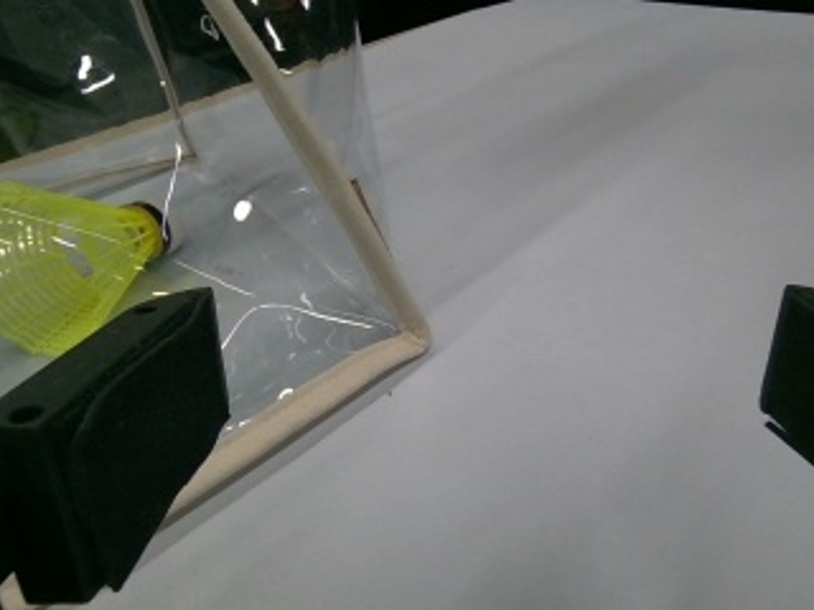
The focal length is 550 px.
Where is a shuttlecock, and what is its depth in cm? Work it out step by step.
Position in the image: (49, 250)
Opposite edges: (38, 353), (63, 195)
Apparent size = sqrt((63 - 38)^2 + (353 - 195)^2) = 160 px
Physical size: about 6.4 cm
Depth = focal length * physical size / apparent size = 550 * 6.4 / 160 = 22.0 cm
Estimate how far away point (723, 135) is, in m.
0.315
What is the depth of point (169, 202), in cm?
30.1
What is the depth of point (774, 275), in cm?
21.4
